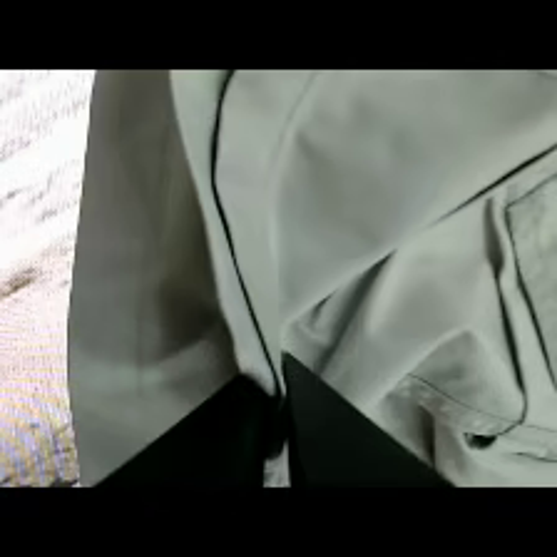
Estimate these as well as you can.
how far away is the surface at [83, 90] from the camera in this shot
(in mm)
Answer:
168 mm
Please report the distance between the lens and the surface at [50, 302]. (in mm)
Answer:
185 mm
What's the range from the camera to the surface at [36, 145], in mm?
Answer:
169 mm
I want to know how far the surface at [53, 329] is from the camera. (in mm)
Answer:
188 mm
